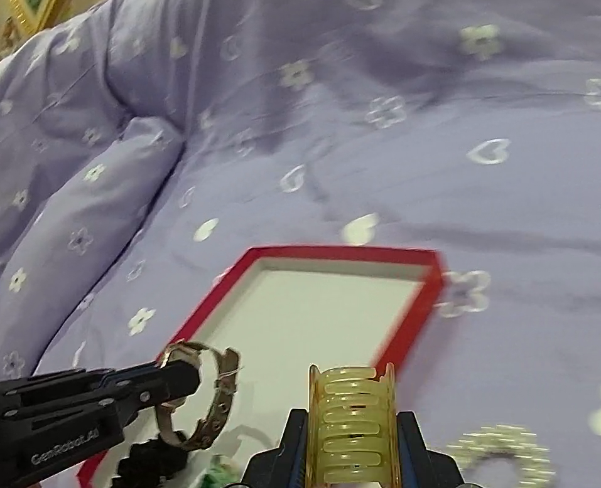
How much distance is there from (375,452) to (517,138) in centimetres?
31.7

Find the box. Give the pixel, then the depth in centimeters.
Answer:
[429,280], 23.9 centimeters

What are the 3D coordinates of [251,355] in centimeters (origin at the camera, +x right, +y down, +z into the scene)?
(-4.1, 9.0, 30.8)

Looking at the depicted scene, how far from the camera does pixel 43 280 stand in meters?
0.57

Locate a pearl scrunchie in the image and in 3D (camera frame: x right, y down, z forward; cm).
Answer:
(504, 468), at (9.5, 10.2, 13.9)

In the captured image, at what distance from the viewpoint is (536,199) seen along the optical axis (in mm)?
256

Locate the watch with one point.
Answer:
(200, 399)

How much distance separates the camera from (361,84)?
1.452 ft

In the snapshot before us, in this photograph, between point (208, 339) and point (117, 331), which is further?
point (117, 331)

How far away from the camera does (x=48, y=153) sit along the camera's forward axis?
74.3cm

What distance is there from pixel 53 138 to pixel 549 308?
979 mm

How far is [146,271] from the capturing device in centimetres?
55.3

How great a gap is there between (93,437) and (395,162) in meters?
0.36

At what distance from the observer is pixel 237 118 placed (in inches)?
23.14

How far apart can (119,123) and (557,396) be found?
972 mm

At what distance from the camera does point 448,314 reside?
238mm

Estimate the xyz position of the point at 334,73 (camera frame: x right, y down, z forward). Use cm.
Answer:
(3.6, -21.9, 45.9)

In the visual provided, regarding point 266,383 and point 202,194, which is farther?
point 202,194

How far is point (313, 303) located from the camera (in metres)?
0.32

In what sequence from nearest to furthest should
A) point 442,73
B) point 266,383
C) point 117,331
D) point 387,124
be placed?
point 266,383 → point 442,73 → point 387,124 → point 117,331
